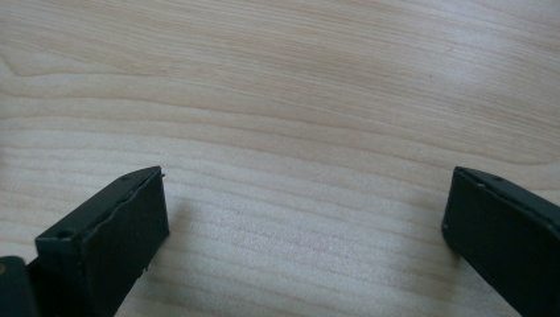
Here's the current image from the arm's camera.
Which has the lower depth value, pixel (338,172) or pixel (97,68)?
Pixel (338,172).
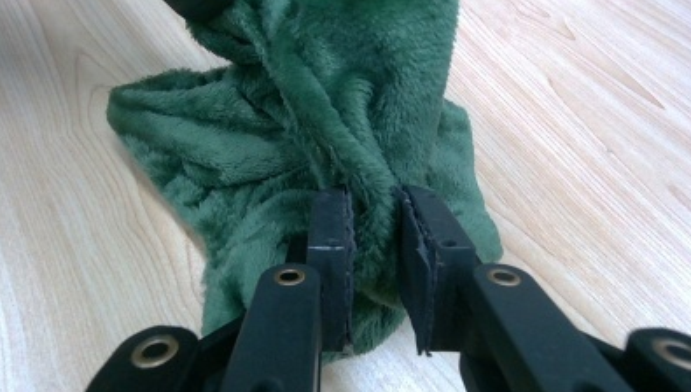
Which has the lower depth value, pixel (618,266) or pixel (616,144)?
Pixel (618,266).
